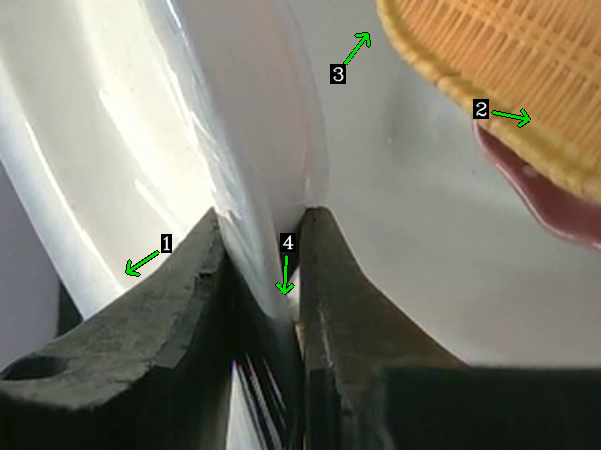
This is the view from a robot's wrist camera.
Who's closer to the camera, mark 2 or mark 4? mark 4
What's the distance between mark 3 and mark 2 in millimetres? approximately 153 mm
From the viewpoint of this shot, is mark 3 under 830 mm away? yep
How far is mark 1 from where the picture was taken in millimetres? approximately 210 mm
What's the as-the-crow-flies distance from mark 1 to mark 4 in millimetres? approximately 96 mm
